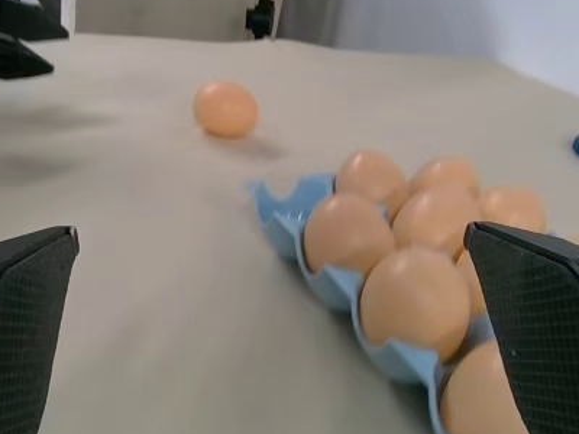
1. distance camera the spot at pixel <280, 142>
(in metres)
0.457 metres.
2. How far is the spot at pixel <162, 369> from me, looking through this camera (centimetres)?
21.9 centimetres.
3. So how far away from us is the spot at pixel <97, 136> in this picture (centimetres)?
39.8 centimetres.
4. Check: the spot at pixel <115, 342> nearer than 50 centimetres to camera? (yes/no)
Yes.
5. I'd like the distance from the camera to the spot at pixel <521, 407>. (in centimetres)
8.9 centimetres.
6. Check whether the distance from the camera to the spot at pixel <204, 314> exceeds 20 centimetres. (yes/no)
Yes.
